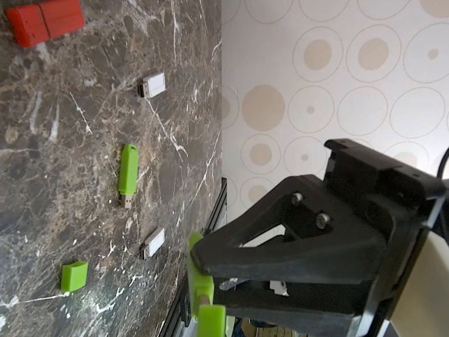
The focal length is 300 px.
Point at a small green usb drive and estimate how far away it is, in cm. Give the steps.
Location: (129, 152)
Edge pixels: (125, 207), (131, 145)
Size in the image = √((131 − 125)² + (207 − 145)²) = 62 px
Physical size ≈ 5.4 cm
Distance from the camera = focal length × physical size ÷ size in the image = 300 × 5.4 ÷ 62 = 26.1 cm
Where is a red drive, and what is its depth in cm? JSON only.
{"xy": [43, 21], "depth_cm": 16.5}
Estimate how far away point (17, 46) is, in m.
0.16
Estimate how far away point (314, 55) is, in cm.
66.1
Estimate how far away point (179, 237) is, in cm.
46.4
